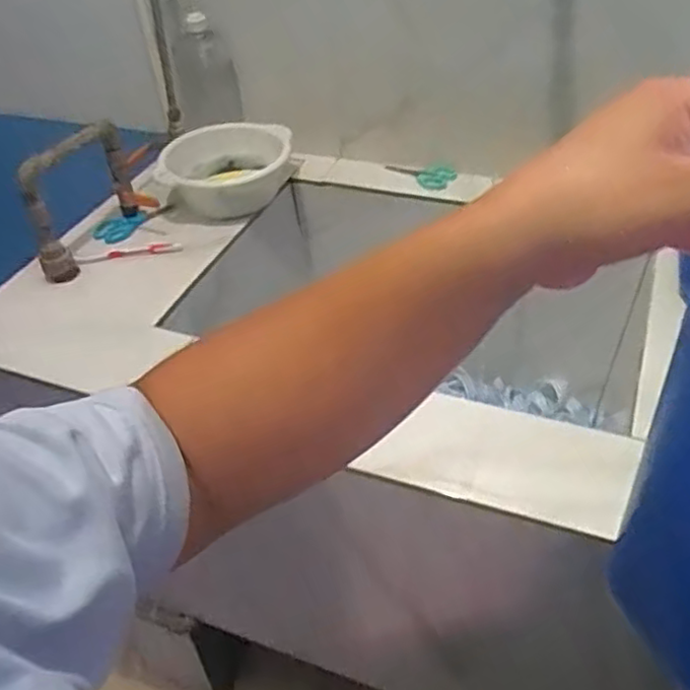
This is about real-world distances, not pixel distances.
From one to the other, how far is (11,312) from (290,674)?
870 millimetres

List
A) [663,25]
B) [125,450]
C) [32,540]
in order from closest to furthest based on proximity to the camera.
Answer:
[32,540] < [125,450] < [663,25]

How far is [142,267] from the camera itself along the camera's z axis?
39.69 inches

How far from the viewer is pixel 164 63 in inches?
44.87

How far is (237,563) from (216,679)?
0.498 metres

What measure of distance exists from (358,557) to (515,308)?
49.7 cm

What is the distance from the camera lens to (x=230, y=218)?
3.564ft

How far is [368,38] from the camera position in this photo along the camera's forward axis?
3.746 feet

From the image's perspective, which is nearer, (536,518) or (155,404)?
(155,404)

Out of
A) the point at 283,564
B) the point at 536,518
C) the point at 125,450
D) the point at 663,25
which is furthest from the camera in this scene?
the point at 663,25

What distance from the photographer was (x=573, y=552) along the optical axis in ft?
2.467

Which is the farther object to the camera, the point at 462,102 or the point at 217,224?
the point at 462,102

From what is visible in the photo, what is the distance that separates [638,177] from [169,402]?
0.249 metres

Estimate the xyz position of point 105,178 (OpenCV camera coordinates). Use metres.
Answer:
(-0.391, -0.272, 1.129)

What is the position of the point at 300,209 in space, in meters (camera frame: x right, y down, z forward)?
(-0.075, -0.230, 1.177)

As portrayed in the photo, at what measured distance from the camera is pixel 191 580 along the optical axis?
1067mm

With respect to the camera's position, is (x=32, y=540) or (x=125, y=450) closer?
(x=32, y=540)

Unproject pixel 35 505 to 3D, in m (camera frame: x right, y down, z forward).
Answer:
(-0.121, 0.063, 0.269)

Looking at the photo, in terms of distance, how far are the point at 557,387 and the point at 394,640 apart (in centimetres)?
52.6

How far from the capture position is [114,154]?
107.1 cm

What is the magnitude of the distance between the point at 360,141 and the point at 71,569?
1124mm

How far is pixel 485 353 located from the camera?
122.1cm

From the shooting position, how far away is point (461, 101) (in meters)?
1.250
